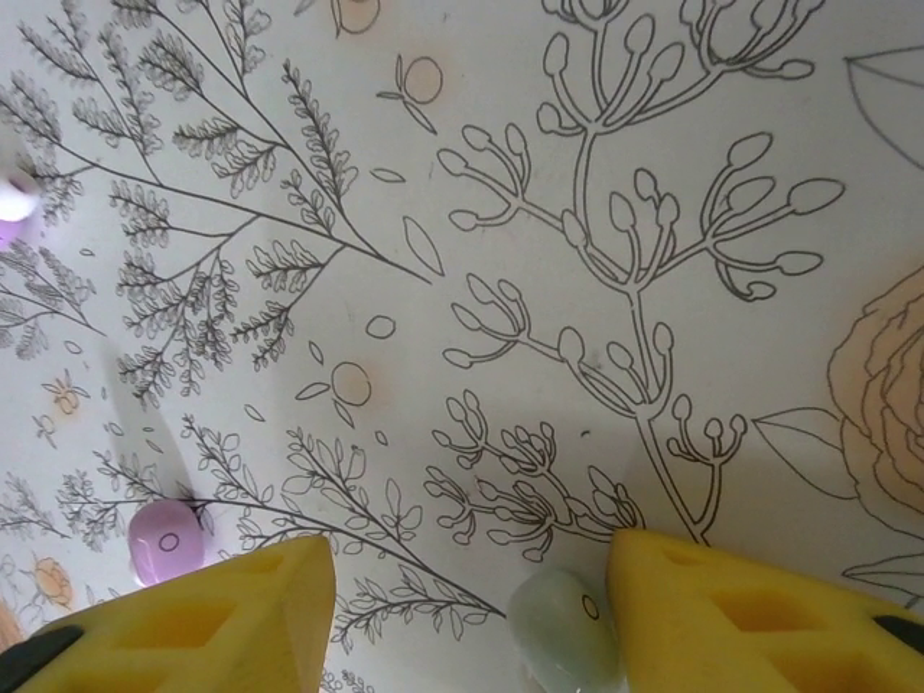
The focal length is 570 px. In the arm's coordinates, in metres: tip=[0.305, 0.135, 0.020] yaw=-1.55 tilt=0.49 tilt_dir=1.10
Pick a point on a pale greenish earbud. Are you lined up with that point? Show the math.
Pale greenish earbud: pixel (563, 635)
Going straight down, the gripper lands at: (495, 532)
Error right in the picture ≈ 0.015 m
Error up in the picture ≈ -0.013 m
Picture right, in the arm's axes = (cos(yaw), sin(yaw)) = (cos(-1.55), sin(-1.55)) = (0.021, -1.000)
Picture up, in the arm's axes = (-sin(yaw), cos(yaw)) = (1.000, 0.021)
Move = error right × picture right + error up × picture up = 0.015 × (0.021, -1.000) + (-0.013) × (1.000, 0.021) = (-0.013, -0.015) m
Goal = tip + move = (0.305, 0.135) + (-0.013, -0.015) = (0.292, 0.120) m
Distance to move = √((-0.013)² + (-0.015)²) = 0.01985 m
Lined up (within 0.02 m)? 0.01985 < 0.02, so yes
